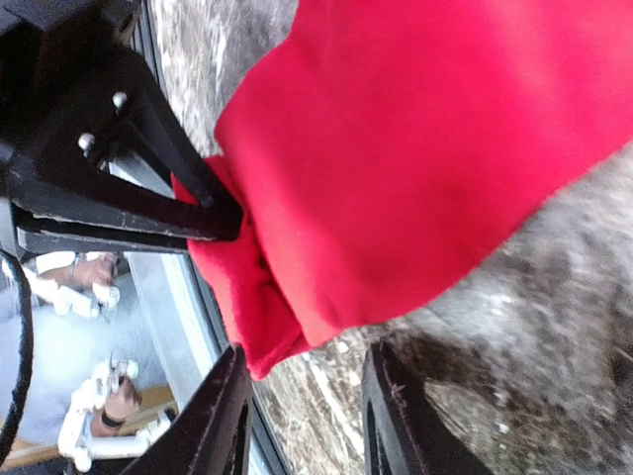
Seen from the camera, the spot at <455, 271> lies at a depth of 6.3 cm.
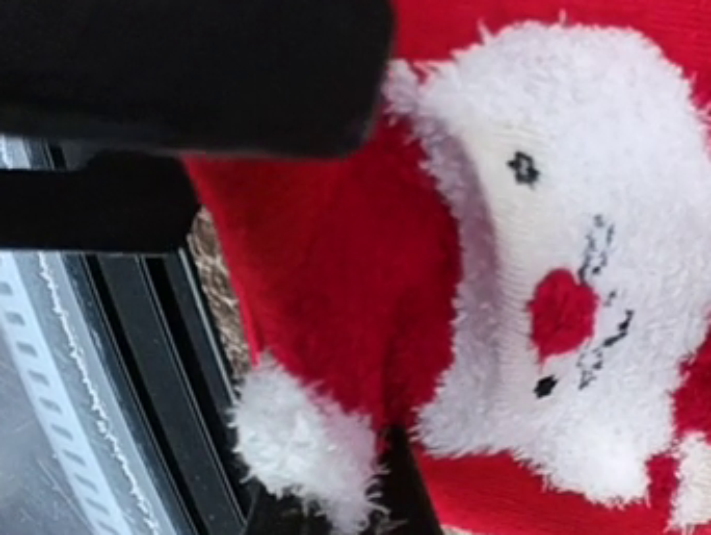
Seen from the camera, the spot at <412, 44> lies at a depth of 7.0 cm.
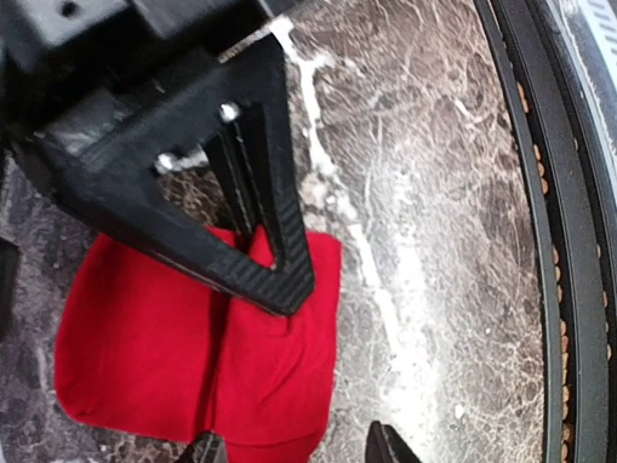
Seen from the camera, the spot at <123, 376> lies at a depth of 13.0 cm.
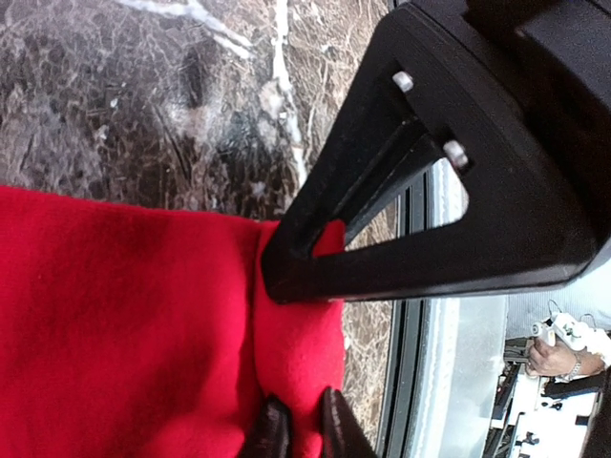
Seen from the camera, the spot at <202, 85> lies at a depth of 9.0 cm.
